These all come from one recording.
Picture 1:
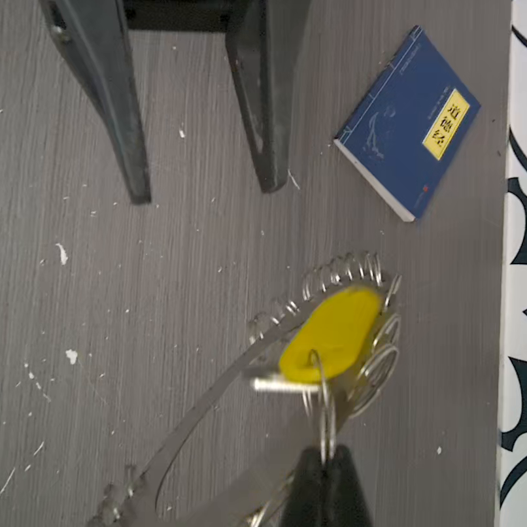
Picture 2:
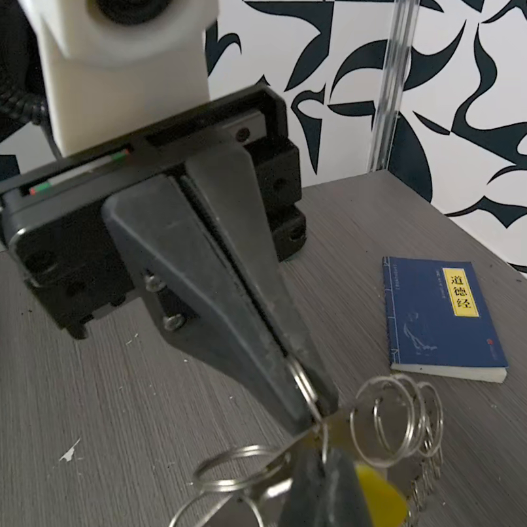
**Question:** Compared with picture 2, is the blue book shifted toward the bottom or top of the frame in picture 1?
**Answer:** top

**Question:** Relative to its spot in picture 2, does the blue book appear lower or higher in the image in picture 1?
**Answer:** higher

